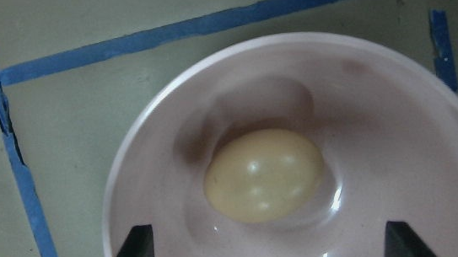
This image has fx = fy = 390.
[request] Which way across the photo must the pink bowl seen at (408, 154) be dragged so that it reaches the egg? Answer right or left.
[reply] left
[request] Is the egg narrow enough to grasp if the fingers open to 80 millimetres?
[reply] yes
